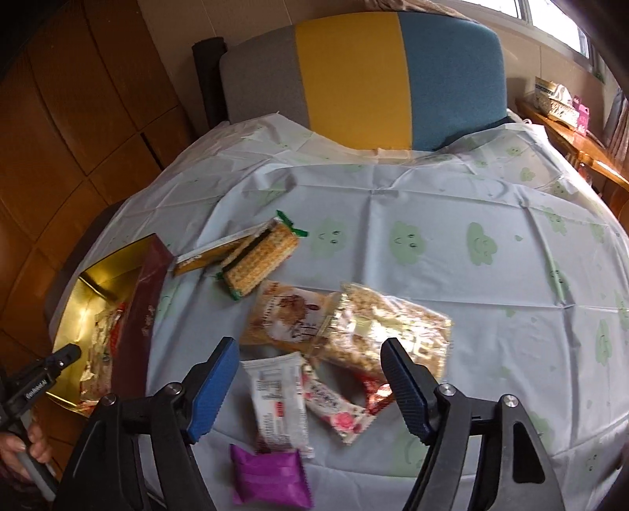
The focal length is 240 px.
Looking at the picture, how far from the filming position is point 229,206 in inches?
14.59

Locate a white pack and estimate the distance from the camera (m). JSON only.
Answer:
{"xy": [275, 397], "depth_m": 0.173}

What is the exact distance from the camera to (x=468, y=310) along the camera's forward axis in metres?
0.200

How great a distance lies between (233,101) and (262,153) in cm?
57.5

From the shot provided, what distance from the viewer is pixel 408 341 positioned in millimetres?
171

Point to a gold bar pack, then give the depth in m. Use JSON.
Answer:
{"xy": [208, 256], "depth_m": 0.296}

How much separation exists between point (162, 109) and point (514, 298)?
5.319 ft

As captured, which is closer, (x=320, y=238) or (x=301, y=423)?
(x=301, y=423)

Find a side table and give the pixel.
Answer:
(566, 130)

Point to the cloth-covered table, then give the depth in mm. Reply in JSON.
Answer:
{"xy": [433, 197], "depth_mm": 296}

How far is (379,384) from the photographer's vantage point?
0.559 feet

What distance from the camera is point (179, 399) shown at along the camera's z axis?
65 mm

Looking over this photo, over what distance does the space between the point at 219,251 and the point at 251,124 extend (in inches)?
25.71

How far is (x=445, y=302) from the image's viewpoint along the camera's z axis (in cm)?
21.1

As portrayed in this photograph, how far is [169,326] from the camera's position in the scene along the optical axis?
266 millimetres

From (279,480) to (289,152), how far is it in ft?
2.094

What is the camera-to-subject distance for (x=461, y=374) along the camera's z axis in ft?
0.550

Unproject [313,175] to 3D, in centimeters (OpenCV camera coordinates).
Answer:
(0.7, -16.3, 37.3)

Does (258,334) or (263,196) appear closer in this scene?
(258,334)

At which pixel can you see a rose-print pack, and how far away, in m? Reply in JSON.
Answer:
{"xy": [338, 409], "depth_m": 0.166}

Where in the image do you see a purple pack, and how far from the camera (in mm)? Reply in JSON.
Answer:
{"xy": [267, 476], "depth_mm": 127}

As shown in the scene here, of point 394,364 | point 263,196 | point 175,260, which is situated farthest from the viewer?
point 263,196

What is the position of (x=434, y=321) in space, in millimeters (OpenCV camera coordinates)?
(105, 40, 181)
